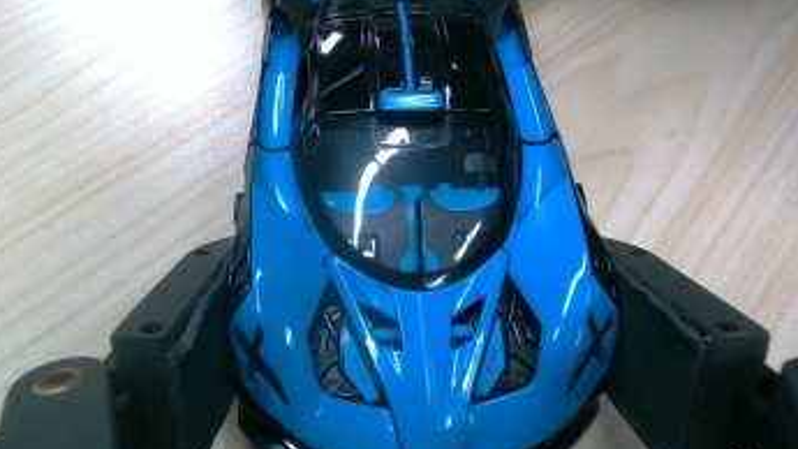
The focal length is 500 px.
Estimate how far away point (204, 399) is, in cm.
7.2
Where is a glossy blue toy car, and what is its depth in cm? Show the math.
Location: (424, 325)
Endpoints: (237, 233), (595, 233)
Size in the image = 595 - 237 = 358 px
Actual size ~ 5.9 cm
Distance = focal length * actual size / size in the image = 500 * 5.9 / 358 = 8.2 cm
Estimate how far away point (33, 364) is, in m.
0.10
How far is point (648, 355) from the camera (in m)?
0.07
